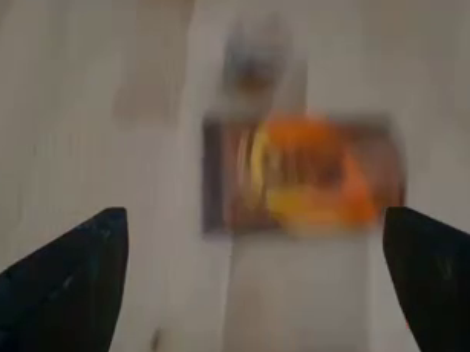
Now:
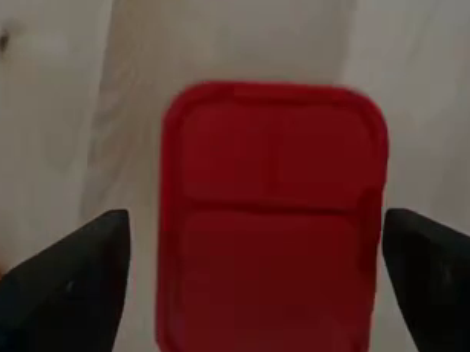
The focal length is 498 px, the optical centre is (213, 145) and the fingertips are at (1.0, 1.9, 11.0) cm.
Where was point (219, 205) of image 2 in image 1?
out of view
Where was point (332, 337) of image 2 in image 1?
out of view
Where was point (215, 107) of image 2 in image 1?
out of view
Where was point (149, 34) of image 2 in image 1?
[249, 331]
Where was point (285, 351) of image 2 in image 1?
out of view
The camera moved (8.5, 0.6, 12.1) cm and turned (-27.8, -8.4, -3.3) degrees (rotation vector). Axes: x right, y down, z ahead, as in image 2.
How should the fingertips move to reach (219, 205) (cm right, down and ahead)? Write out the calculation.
Match in image 1: out of view, so can't triangulate
Estimated depth ≈ 10.3 cm
Right of the camera = (x - centre x) × depth / focal length = (219 - 213) × 10.3 / 498 = 0.1 cm
Down from the camera = (y - centre y) × depth / focal length = (205 - 145) × 10.3 / 498 = 1.2 cm
Offset = (right, down, depth) - fingertips = (0.1, 1.2, 10.3) - (1.0, 1.9, 11.0) = (-0.9, -0.7, -0.7) cm
Between the fingers? yes
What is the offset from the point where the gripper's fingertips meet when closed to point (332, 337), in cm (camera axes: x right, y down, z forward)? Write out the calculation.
Match in image 1: out of view, so can't triangulate
Estimated depth ≈ 10.6 cm
Right of the camera = (x - centre x) × depth / focal length = (332 - 213) × 10.6 / 498 = 2.5 cm
Down from the camera = (y - centre y) × depth / focal length = (337 - 145) × 10.6 / 498 = 4.1 cm
Offset = (right, down, depth) - fingertips = (2.5, 4.1, 10.6) - (1.0, 1.9, 11.0) = (1.5, 2.2, -0.4) cm
Between the fingers? no
